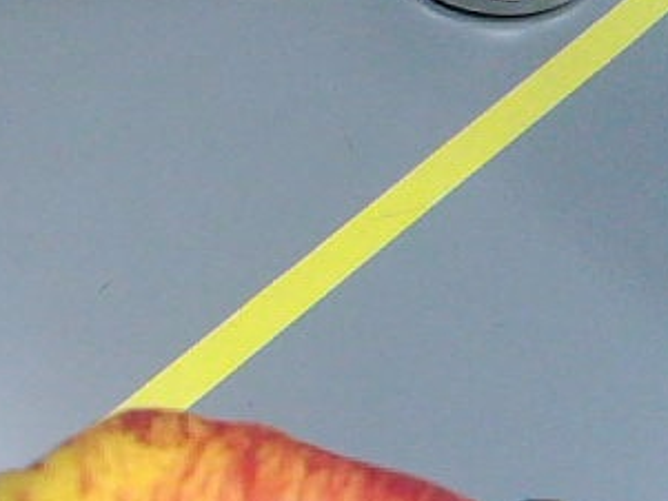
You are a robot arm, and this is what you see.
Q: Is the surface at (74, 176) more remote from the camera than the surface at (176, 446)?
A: Yes.
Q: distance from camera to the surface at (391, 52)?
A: 1.51 metres.
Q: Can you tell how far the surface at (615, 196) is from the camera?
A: 1.38 metres.
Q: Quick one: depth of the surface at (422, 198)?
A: 1.38 metres.
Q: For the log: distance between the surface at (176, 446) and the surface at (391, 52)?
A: 1.44 metres.
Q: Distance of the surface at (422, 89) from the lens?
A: 1.47 metres.
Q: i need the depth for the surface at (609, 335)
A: 1.28 metres.
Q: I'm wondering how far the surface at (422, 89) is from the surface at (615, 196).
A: 0.28 metres.
